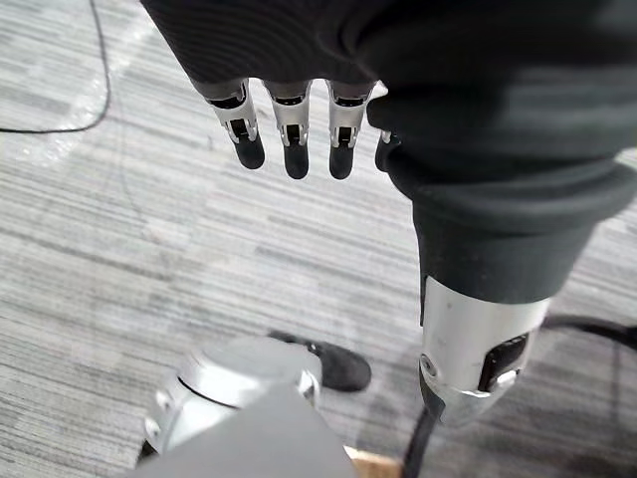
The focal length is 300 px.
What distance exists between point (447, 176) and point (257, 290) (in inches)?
19.34

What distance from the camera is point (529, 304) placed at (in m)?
0.08

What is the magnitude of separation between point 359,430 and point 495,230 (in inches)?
19.55

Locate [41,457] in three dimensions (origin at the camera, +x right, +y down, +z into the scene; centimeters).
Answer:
(-40.4, 29.7, 41.6)

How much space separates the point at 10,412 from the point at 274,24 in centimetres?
64.8

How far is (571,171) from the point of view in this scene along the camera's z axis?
0.06 metres

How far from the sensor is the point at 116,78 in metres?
0.65

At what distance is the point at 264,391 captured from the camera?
0.21 m

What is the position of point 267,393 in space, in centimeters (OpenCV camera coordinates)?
(-4.2, 10.3, 21.1)

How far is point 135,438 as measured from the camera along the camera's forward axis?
1.442 feet

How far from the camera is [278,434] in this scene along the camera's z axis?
185 mm

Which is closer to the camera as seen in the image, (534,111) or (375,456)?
(534,111)

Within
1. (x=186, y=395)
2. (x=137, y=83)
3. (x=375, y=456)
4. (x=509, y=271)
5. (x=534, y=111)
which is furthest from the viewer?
(x=137, y=83)

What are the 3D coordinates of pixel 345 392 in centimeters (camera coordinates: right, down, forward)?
(3.1, 23.3, 48.4)

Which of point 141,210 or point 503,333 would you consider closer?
point 503,333

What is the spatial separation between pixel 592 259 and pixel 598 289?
0.205 feet

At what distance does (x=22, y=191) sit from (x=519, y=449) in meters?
0.96

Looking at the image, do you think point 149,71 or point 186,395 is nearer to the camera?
point 186,395

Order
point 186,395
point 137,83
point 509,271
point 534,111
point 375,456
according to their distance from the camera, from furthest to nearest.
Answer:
point 137,83 > point 375,456 > point 186,395 > point 509,271 > point 534,111

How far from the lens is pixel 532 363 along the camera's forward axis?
0.53m

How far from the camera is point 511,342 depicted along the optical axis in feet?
0.28

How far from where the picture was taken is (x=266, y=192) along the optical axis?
0.59 metres

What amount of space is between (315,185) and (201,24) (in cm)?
54.4
